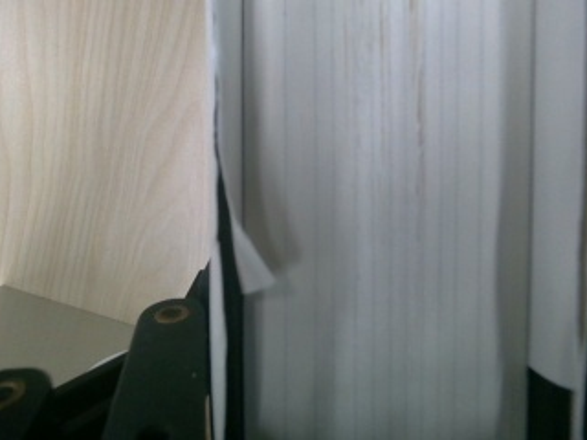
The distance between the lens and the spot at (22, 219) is 268 mm.
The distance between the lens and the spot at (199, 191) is 260 mm.
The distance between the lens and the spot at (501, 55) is 62 mm.
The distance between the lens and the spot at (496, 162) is 63 mm.
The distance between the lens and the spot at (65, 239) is 266 mm.
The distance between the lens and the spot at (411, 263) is 65 mm.
